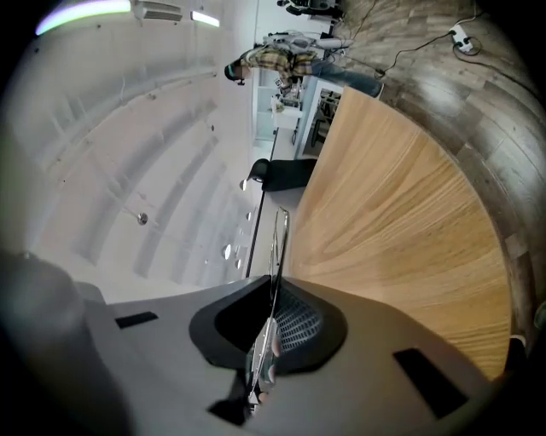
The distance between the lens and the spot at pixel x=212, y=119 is 391.9 cm.
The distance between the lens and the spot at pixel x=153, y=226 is 243.5 cm.
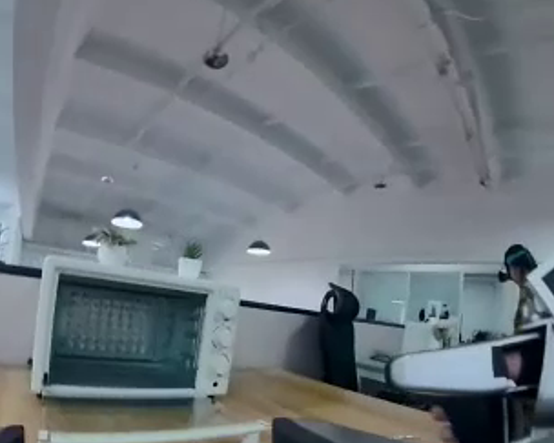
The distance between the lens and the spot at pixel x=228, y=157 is 494.0 cm.
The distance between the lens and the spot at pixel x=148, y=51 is 283.1 cm.
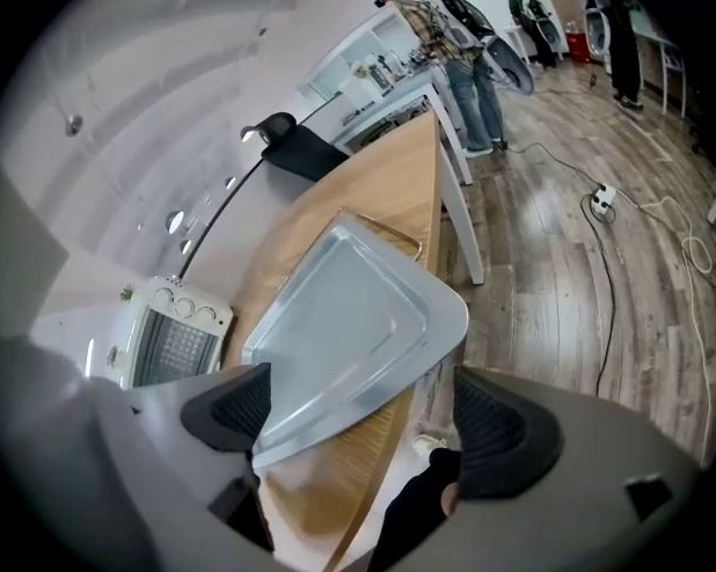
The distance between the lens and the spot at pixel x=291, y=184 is 86.7 cm.
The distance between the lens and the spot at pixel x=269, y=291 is 36.3 cm.
